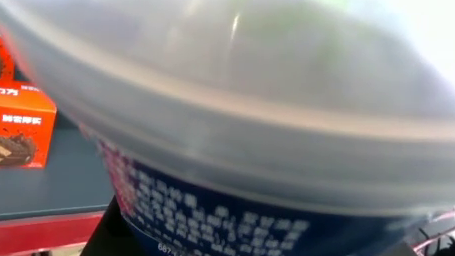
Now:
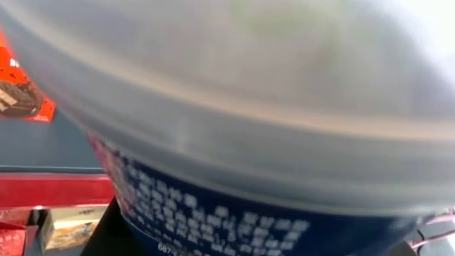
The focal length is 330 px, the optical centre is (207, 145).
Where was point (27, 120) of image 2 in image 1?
[21, 168]
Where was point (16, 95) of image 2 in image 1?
[10, 147]
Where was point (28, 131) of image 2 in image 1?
[22, 179]
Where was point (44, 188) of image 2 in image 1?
[44, 231]
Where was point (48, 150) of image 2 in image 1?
[43, 194]
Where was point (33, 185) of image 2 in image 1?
[31, 229]
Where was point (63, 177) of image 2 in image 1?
[59, 219]
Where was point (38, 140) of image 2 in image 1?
[33, 186]
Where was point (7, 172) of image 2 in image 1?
[6, 220]
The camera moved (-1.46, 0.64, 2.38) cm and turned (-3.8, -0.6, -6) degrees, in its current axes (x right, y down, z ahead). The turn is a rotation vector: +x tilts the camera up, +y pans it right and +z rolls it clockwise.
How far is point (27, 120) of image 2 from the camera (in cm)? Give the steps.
Same point in image 1: (21, 168)
Lens distortion: small
Corrected for the turn = (21, 168) rotated by (3.8, 0.6, 6) degrees = (25, 127)
Parallax in y = 127 - 120 = 7 px, too small to triangulate
Estimated depth ≈ 35.1 cm
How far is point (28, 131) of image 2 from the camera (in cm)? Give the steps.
Same point in image 1: (22, 179)
Lens distortion: small
Corrected for the turn = (22, 179) rotated by (3.8, 0.6, 6) degrees = (26, 138)
Parallax in y = 138 - 131 = 7 px, too small to triangulate
Estimated depth ≈ 34.6 cm
